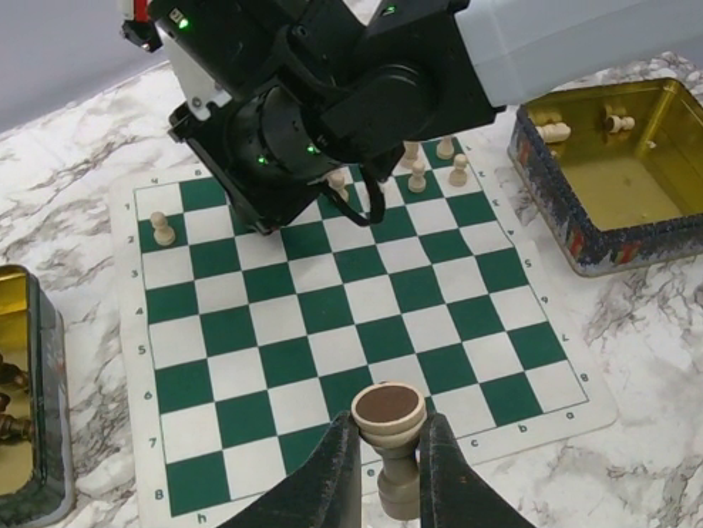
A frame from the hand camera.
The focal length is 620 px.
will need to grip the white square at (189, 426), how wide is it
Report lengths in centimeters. about 3.6 cm
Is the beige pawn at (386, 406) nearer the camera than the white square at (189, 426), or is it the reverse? the beige pawn
